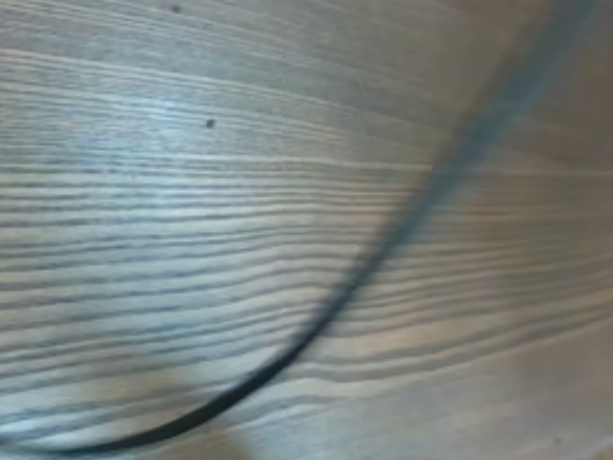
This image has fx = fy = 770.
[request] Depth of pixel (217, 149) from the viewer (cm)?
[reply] 36.9
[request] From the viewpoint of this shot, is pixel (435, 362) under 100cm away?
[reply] yep
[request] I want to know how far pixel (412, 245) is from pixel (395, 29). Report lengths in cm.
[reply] 13.3
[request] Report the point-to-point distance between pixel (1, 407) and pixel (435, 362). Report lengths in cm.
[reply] 33.6
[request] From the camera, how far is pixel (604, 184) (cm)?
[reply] 69.8
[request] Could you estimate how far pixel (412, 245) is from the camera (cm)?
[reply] 50.8
